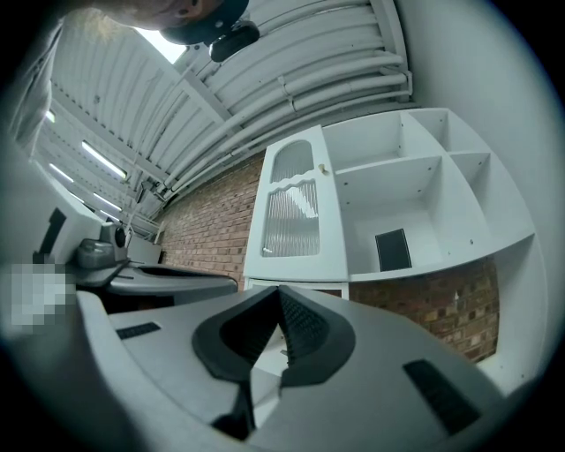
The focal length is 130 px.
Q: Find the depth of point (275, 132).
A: 113.8 cm
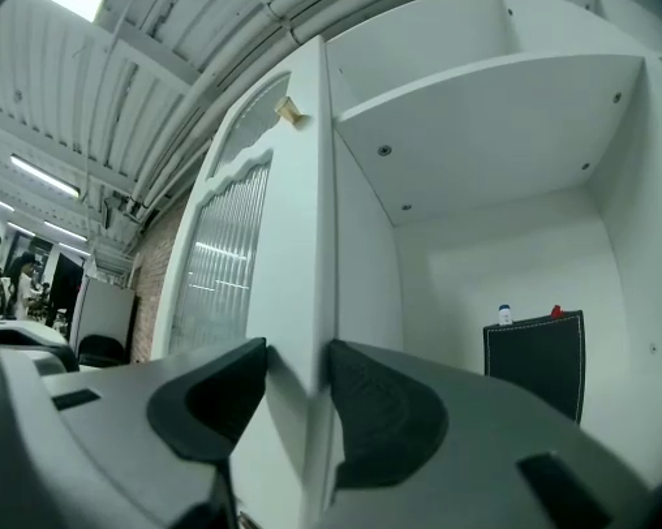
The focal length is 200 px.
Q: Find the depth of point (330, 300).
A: 11.5 cm
